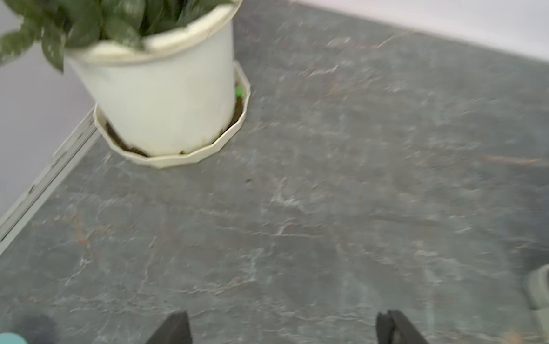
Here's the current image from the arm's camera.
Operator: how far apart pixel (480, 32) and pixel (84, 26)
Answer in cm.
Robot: About 50.8 cm.
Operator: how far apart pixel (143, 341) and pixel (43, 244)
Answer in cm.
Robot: About 12.5 cm.
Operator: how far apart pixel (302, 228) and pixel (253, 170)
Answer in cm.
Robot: About 7.5 cm.
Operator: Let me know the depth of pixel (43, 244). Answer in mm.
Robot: I'd estimate 279 mm.
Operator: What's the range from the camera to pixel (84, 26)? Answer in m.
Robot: The depth is 0.185 m.
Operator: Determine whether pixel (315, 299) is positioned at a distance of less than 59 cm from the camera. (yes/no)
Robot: yes
